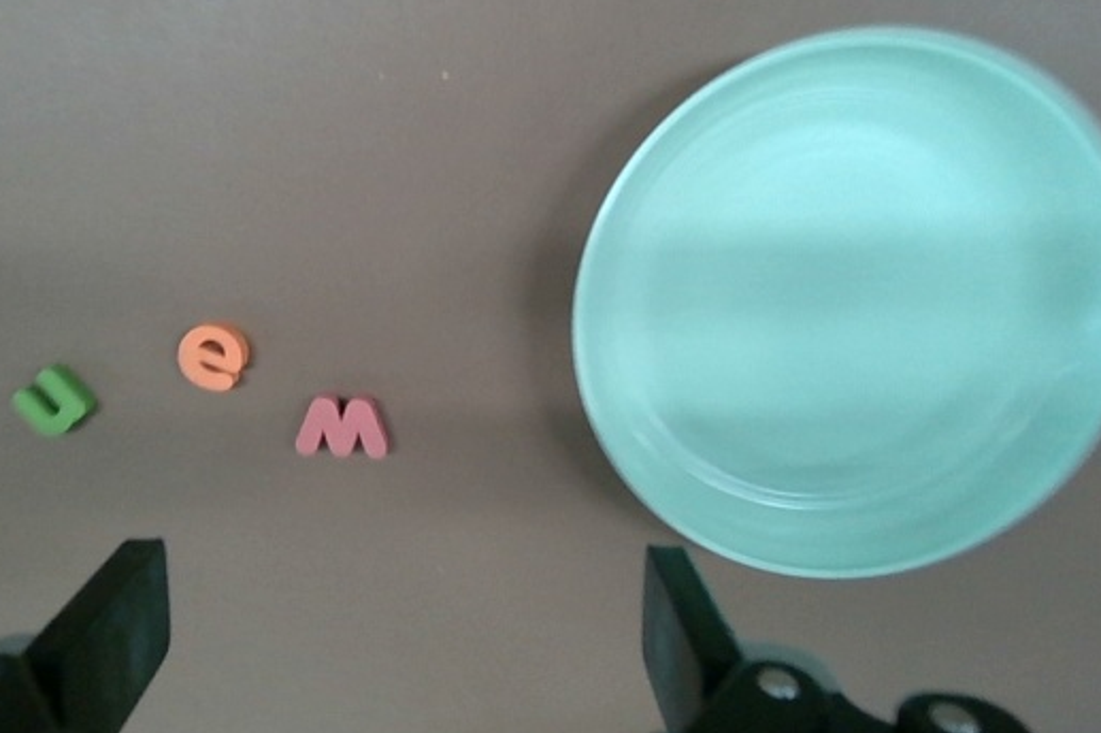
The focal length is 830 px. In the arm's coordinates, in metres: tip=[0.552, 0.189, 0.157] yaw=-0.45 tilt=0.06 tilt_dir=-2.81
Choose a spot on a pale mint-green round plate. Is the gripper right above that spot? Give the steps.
Pale mint-green round plate: at (857, 288)
Going straight down, the gripper lands at: (454, 351)
Offset right in the picture ≈ 0.152 m
Offset up in the picture ≈ 0.026 m
Picture right, in the arm's axes = (cos(yaw), sin(yaw)) = (cos(-0.45), sin(-0.45)) = (0.900, -0.435)
Picture up, in the arm's axes = (-sin(yaw), cos(yaw)) = (0.435, 0.900)
Move = offset right × picture right + offset up × picture up = 0.152 × (0.900, -0.435) + 0.026 × (0.435, 0.900) = (0.148, -0.043) m
Goal = tip + move = (0.552, 0.189) + (0.148, -0.043) = (0.700, 0.146) m
Distance to move = √(0.148² + (-0.043)²) = 0.154 m
Lined up (within 0.02 m)? 0.154 ≥ 0.02, so no
